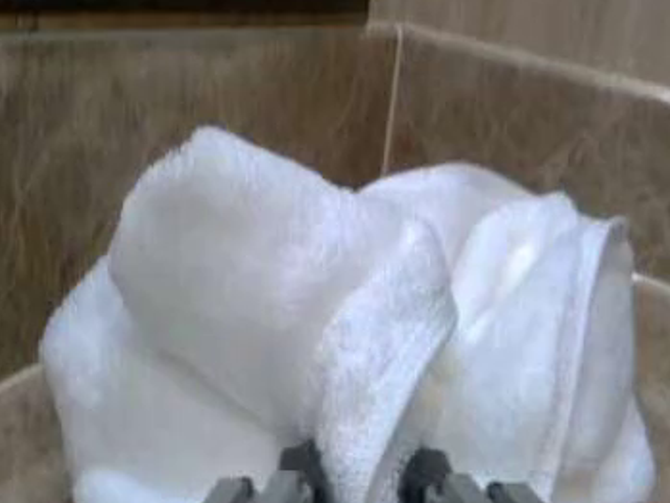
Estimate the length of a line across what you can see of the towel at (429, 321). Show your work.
Real size ≈ 21.7 cm
Endpoints: (65, 450), (628, 251)
Apparent size = √((628 − 65)² + (450 − 251)²) = 597 px
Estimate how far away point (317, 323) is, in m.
0.187
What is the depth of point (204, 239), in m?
0.195
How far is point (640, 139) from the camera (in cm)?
51.3
